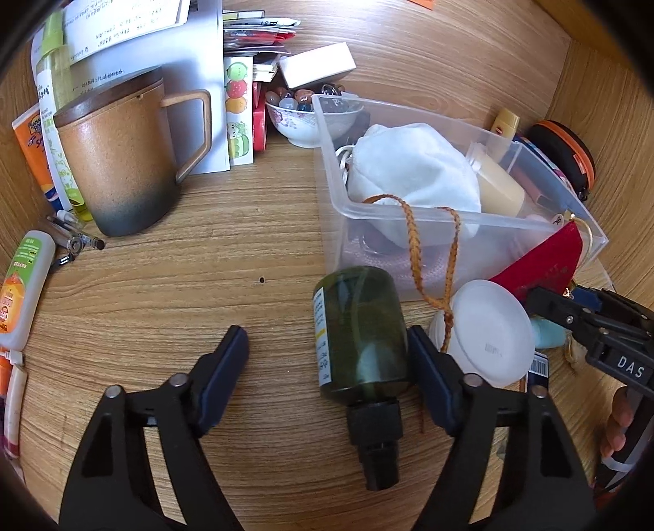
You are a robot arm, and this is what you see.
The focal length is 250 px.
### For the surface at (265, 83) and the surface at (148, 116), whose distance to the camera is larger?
surface at (265, 83)

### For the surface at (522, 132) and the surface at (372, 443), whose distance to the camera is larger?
surface at (522, 132)

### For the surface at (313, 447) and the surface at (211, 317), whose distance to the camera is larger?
surface at (211, 317)

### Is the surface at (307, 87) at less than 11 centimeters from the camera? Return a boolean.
False

